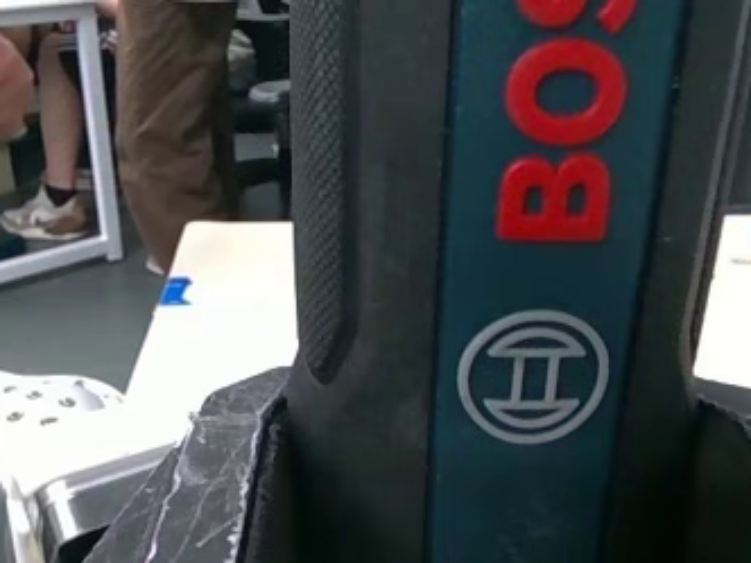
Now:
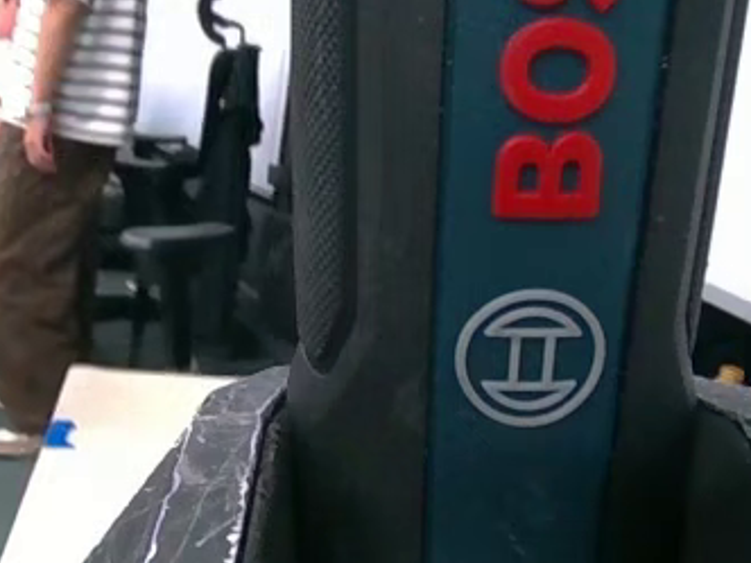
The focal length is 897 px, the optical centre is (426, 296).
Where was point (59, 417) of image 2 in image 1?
[176, 274]
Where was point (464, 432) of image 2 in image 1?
moved
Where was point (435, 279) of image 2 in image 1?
moved
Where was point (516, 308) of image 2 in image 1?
moved
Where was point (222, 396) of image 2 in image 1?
on the gripper
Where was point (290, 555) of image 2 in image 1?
on the gripper
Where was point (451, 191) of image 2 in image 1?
moved
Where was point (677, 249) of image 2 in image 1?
on the gripper
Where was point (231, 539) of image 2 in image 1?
on the gripper
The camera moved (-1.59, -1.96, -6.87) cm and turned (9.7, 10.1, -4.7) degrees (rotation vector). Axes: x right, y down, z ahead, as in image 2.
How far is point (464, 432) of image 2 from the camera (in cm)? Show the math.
Match in image 1: it moved, so can't triangulate
Estimated depth ≈ 7.2 cm
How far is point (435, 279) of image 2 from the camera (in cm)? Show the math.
Match in image 1: it moved, so can't triangulate
Estimated depth ≈ 6.7 cm
